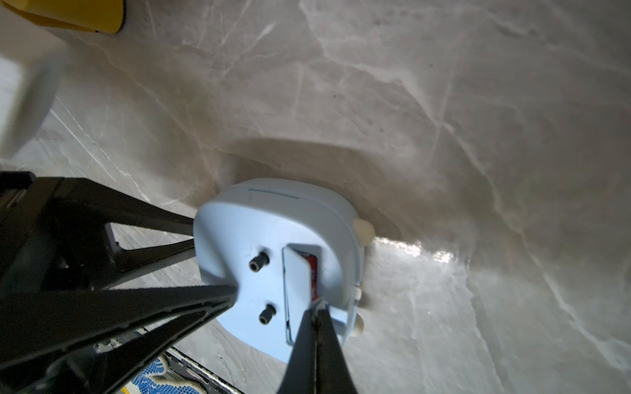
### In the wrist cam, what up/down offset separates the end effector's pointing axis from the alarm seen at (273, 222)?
up 1.4 inches

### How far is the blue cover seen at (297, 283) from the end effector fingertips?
0.7 inches

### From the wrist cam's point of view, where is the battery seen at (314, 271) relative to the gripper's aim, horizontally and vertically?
left 0.0 inches, up 0.7 inches

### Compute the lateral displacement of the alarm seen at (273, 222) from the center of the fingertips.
left 0.7 inches

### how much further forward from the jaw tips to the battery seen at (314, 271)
0.4 inches

